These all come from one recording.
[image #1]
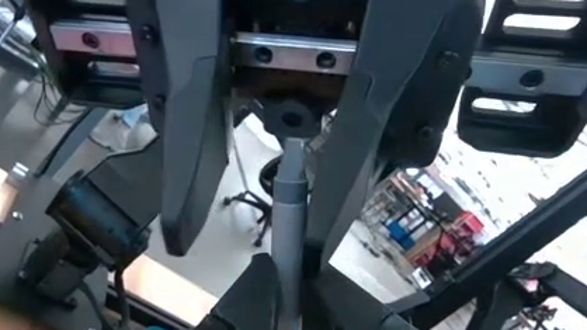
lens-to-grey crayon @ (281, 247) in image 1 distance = 10 cm
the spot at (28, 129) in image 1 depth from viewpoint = 204 cm
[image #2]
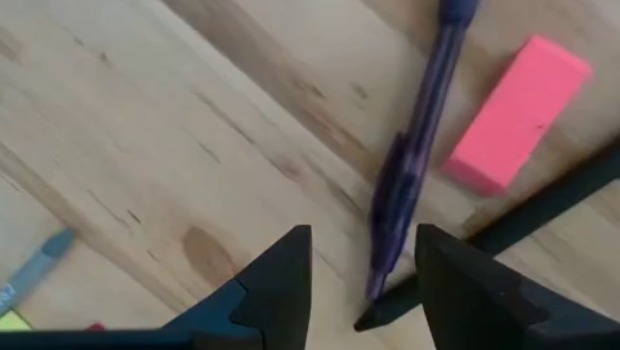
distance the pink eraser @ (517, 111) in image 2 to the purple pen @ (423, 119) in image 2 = 3 cm
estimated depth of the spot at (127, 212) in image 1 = 38 cm
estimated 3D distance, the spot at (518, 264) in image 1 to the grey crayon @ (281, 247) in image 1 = 50 cm
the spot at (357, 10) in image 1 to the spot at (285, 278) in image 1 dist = 10 cm
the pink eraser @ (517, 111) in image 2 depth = 13 cm
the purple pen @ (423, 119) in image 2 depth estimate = 13 cm
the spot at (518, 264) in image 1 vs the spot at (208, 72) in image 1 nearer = The spot at (208, 72) in image 1
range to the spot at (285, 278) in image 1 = 10 cm
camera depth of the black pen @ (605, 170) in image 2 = 13 cm
